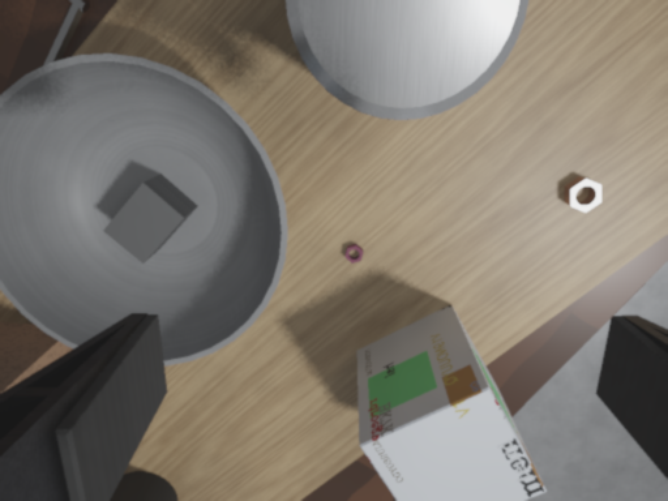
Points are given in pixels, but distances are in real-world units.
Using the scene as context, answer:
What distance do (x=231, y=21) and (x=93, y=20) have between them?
71mm

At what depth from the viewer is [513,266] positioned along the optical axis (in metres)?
0.291

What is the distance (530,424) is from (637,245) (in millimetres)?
999

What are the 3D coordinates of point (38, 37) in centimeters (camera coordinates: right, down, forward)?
(-15.3, -11.0, 25.9)

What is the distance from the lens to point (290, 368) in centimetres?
31.8

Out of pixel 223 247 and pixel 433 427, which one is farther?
pixel 223 247

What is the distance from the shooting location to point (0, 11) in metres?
0.255

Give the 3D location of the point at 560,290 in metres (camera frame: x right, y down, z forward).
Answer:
(0.134, 0.023, 0.295)

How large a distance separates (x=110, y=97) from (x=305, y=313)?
0.159 metres

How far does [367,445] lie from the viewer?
0.755 feet

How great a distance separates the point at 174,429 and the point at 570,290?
26.9 cm

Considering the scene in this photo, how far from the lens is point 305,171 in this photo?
27.7 cm

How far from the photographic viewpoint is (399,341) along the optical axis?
294 mm

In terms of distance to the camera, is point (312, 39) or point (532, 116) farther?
point (532, 116)

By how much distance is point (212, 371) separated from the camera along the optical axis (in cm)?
32.0

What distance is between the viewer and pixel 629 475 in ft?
3.910

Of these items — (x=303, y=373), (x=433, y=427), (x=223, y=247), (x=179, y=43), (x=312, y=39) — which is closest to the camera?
(x=312, y=39)
